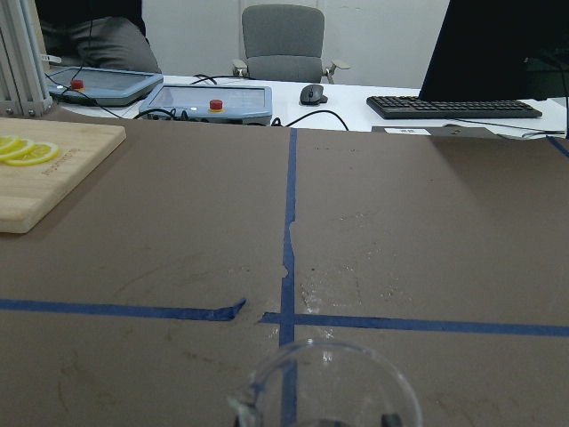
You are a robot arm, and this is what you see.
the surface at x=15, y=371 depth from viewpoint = 253mm.
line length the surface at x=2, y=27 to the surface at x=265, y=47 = 1756mm.
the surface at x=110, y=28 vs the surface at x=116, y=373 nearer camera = The surface at x=116, y=373.
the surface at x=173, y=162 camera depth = 514mm.
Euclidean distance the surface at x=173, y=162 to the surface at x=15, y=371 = 308mm.
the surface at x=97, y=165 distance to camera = 489mm.
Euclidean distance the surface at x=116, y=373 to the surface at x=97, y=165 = 304mm.
